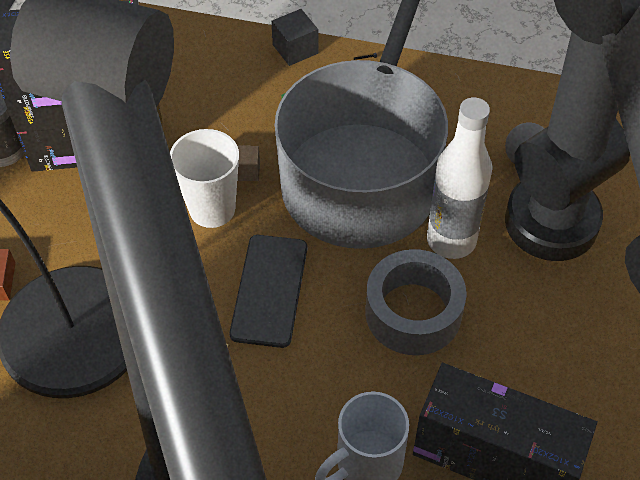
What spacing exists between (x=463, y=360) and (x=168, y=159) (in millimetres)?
668

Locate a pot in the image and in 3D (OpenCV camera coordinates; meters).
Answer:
(361, 147), at (0.053, -0.118, 1.303)

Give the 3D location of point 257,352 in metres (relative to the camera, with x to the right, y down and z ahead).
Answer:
(-0.070, 0.125, 1.142)

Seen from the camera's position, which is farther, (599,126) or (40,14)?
(599,126)

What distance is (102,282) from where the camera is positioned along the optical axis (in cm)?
117.4

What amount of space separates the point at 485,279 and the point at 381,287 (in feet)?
0.458

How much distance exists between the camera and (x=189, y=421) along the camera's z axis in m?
0.504

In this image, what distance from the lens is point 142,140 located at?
1.725 ft

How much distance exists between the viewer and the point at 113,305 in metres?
0.713

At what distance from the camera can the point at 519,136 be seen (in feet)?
4.101

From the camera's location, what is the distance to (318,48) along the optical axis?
1.394 m

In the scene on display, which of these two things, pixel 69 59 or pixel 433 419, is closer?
pixel 69 59

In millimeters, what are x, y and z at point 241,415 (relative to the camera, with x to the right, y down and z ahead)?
(-40, 89, 518)

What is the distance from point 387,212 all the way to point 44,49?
2.228ft

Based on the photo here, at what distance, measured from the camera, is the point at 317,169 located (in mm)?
1284

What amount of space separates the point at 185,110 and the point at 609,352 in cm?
61.5

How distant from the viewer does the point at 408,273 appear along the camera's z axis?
46.10 inches

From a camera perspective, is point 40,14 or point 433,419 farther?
point 433,419

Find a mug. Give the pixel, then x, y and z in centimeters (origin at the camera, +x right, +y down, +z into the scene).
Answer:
[369, 434], at (5.2, 20.5, 108.2)
